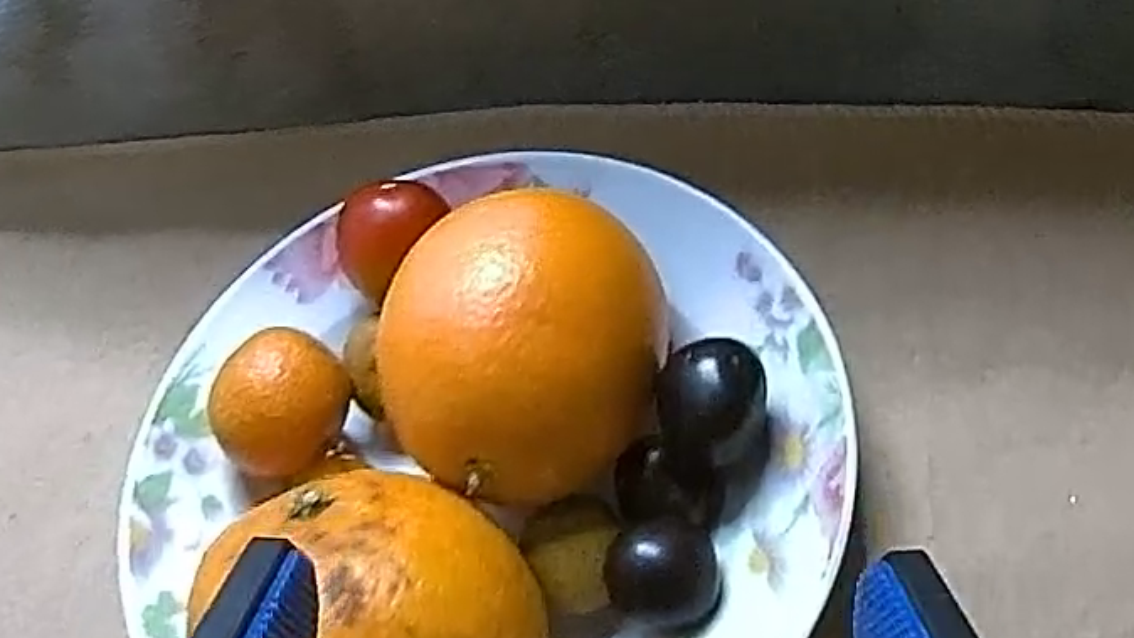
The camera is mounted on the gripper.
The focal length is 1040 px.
Using clock directions with 12 straight ahead, is the tomato at (379, 219) nearer 3 o'clock or 9 o'clock for someone behind the camera facing the same way?
9 o'clock

Should I tell a person facing the camera to turn to their right from the tomato at (379, 219) to find the dark fruit at (658, 569)?
no

